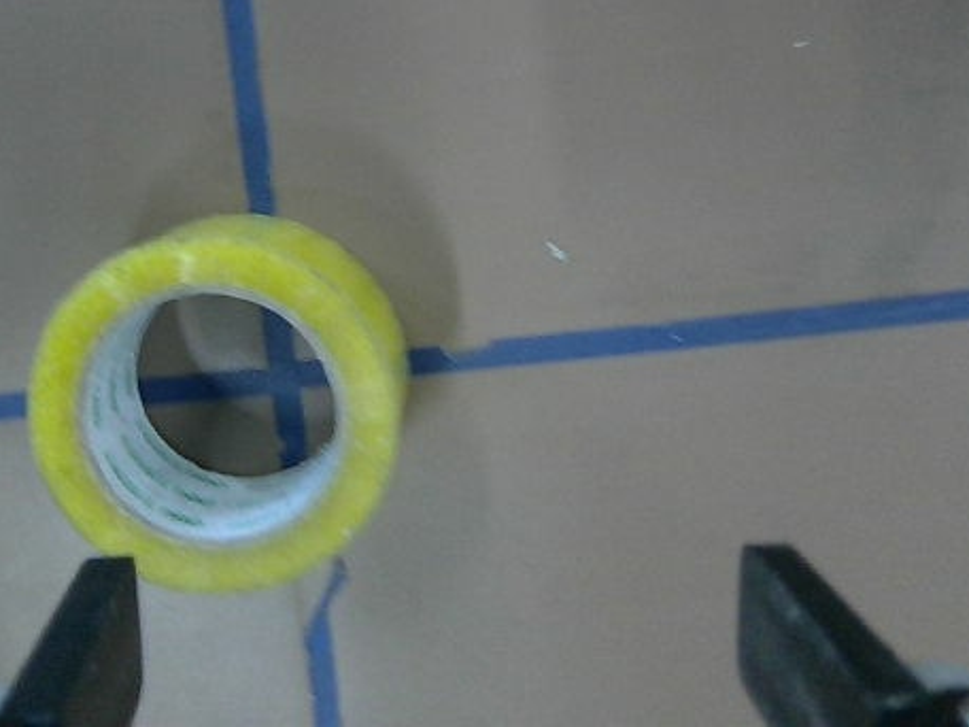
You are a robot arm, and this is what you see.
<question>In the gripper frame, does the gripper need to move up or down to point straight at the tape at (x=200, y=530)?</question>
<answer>You'd move down.</answer>
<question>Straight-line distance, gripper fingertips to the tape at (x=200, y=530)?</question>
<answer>6.4 inches, roughly.</answer>
